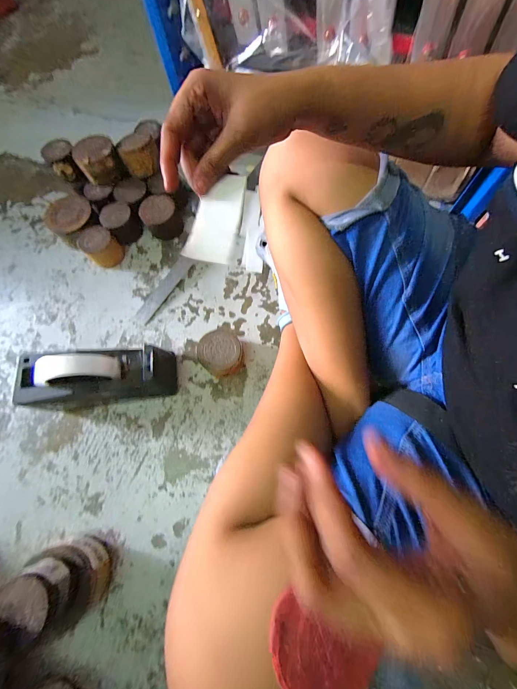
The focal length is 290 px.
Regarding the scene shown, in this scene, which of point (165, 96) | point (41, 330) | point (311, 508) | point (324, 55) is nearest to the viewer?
point (311, 508)

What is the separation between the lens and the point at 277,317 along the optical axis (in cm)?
53.2

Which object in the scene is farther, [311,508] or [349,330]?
[349,330]

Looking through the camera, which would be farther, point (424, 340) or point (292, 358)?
point (292, 358)

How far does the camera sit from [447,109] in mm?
250

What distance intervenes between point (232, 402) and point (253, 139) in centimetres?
37.0

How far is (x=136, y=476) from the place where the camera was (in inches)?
18.36

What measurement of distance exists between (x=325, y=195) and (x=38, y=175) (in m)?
0.726

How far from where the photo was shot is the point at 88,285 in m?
0.586

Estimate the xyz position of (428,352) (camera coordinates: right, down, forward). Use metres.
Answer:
(0.218, 0.011, 0.351)

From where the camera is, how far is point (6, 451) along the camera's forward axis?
0.494 meters

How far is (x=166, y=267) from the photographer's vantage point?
583mm

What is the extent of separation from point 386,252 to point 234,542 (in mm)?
339

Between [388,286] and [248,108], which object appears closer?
[248,108]

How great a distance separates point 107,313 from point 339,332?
1.439 ft

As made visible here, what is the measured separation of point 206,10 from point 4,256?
58.4 centimetres

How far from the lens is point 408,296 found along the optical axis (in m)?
0.339

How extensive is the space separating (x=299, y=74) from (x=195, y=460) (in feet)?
1.627

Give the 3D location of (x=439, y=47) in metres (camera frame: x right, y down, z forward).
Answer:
(0.193, -0.314, 0.288)

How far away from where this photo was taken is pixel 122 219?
1.855 feet

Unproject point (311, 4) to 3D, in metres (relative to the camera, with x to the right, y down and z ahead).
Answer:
(0.060, -0.371, 0.305)

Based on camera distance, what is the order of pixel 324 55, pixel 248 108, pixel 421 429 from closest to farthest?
pixel 248 108 < pixel 421 429 < pixel 324 55

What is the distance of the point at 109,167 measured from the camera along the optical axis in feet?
1.854
